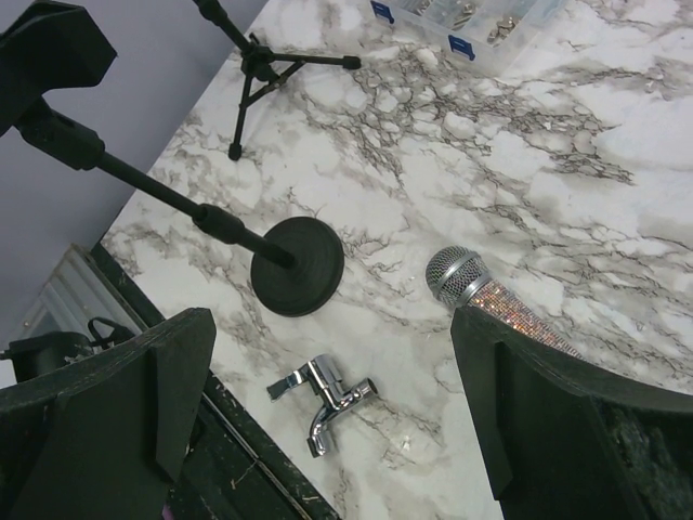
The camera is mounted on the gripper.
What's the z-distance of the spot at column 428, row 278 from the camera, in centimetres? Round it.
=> 36 cm
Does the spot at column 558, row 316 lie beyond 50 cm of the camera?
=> No
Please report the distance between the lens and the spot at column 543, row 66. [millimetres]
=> 412 mm
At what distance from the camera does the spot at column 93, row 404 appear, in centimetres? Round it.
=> 8 cm
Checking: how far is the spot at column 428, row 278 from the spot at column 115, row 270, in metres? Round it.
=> 0.46 m
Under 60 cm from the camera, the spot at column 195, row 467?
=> Yes
